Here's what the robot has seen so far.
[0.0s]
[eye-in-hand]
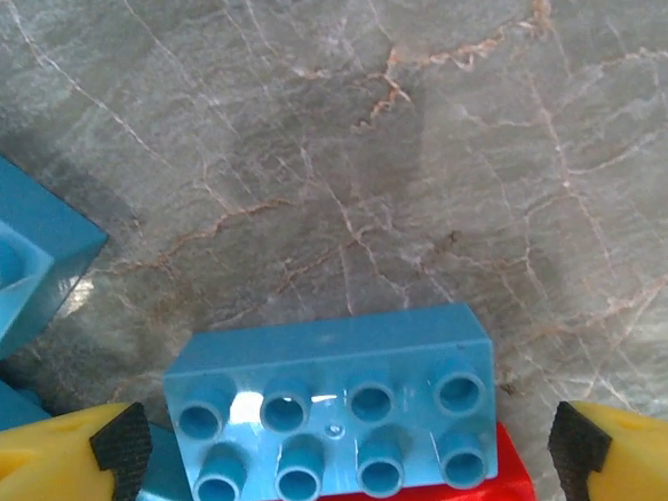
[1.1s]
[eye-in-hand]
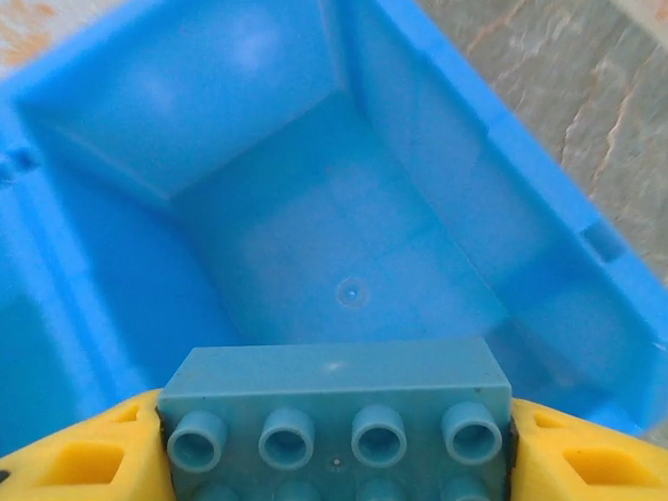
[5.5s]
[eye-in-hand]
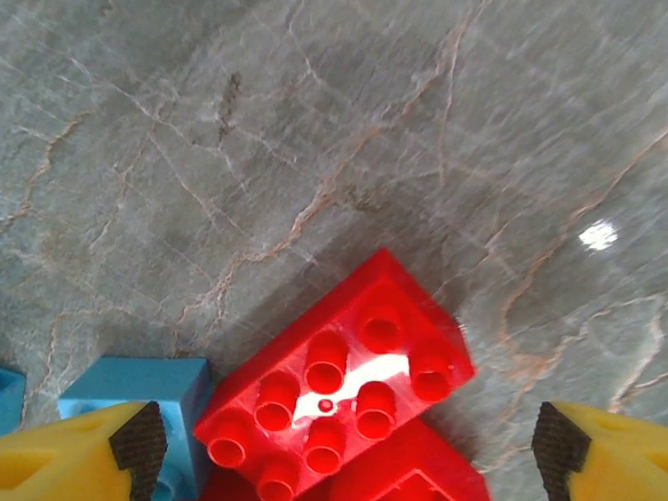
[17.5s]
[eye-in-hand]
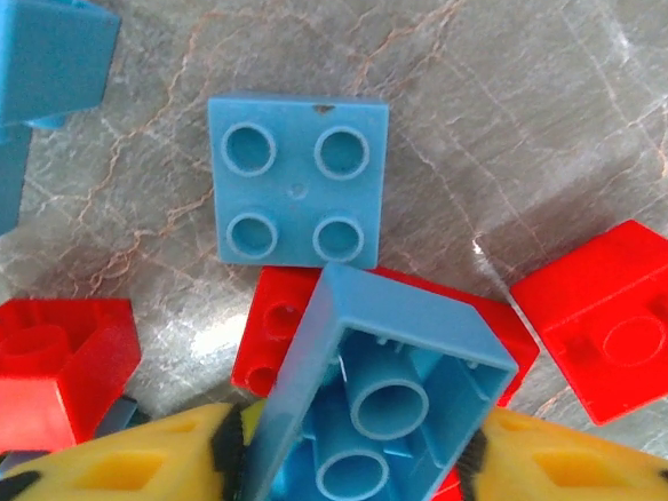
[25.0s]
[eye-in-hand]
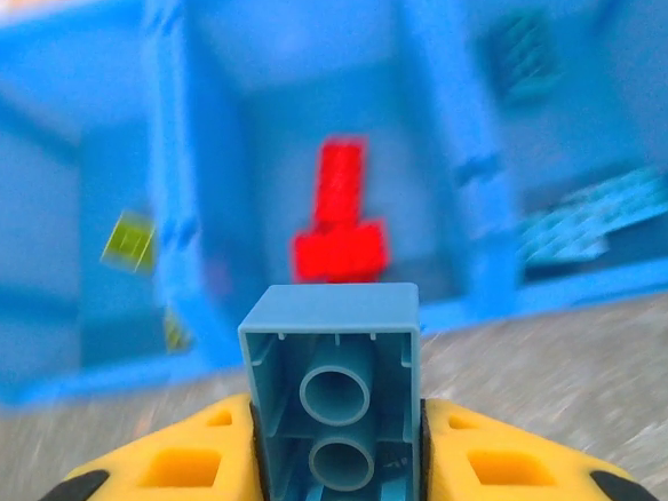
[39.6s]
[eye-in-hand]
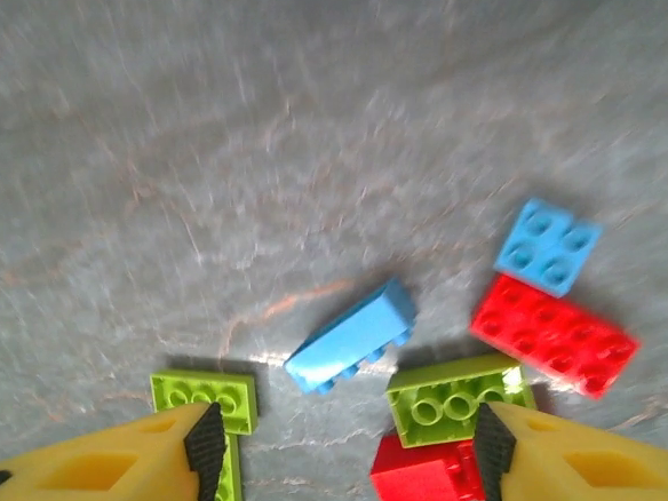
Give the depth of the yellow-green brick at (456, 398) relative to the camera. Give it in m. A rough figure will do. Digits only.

0.22

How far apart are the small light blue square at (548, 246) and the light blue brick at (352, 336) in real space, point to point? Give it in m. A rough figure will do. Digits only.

0.09

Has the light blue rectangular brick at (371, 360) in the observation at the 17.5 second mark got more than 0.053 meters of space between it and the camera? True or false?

true

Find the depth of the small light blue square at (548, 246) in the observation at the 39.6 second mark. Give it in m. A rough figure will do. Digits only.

0.19

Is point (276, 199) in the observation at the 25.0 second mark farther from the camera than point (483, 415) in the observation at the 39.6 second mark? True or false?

true

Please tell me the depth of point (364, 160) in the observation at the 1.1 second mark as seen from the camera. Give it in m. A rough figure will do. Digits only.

0.26

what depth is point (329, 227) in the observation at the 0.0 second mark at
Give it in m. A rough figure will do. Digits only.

0.10

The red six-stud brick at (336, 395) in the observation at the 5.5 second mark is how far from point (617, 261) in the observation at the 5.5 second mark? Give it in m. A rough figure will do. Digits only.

0.07

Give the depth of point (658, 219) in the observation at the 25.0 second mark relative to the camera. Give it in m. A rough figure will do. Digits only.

0.29

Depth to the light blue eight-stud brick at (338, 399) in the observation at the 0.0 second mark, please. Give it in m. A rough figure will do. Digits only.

0.09

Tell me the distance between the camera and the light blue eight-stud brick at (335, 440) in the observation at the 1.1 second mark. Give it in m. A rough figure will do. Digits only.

0.08

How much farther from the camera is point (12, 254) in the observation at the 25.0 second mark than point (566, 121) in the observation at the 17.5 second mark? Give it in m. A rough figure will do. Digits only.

0.20

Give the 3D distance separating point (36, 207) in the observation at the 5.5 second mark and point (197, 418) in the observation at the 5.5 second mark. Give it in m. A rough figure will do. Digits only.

0.07

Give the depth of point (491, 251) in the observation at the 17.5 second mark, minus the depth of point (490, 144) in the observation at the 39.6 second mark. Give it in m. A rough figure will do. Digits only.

-0.10

